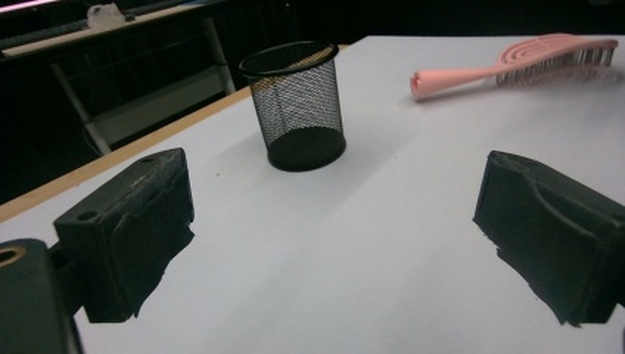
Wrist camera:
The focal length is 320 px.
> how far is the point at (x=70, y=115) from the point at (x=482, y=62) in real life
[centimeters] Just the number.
159.3
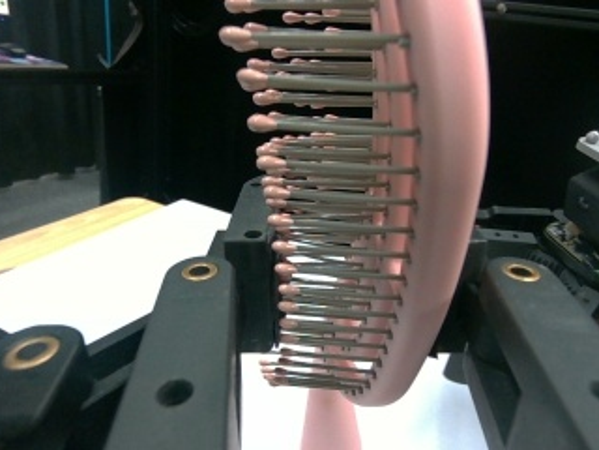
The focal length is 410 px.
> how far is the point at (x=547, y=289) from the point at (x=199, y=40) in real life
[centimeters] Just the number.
142.0
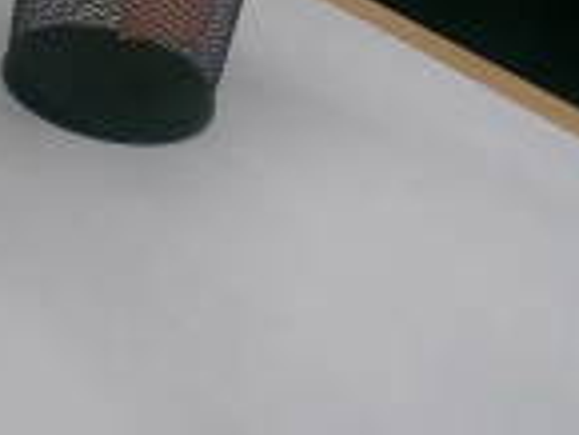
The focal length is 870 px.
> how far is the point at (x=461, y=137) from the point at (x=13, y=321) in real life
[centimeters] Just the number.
24.0
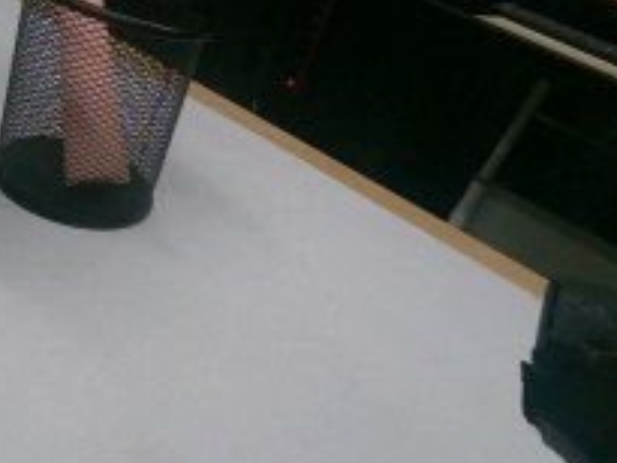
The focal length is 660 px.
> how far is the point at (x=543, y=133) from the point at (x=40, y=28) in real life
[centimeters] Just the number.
156.4
